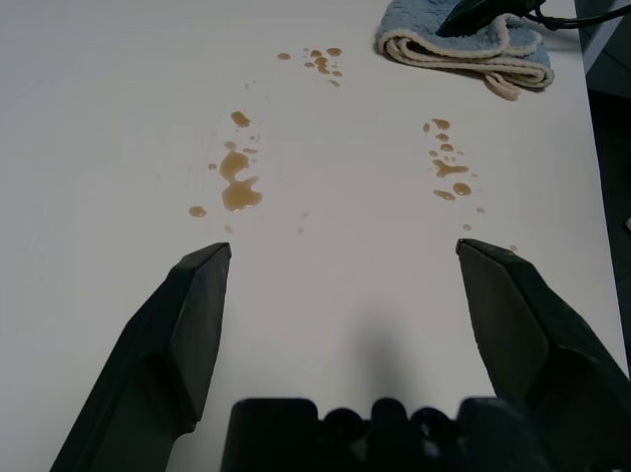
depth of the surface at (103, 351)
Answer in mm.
173
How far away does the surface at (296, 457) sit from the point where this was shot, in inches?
2.4
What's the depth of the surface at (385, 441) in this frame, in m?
0.063
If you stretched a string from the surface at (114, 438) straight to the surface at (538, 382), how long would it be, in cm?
8.2
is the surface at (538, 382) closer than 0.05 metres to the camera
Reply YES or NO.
NO
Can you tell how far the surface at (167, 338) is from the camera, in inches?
3.1
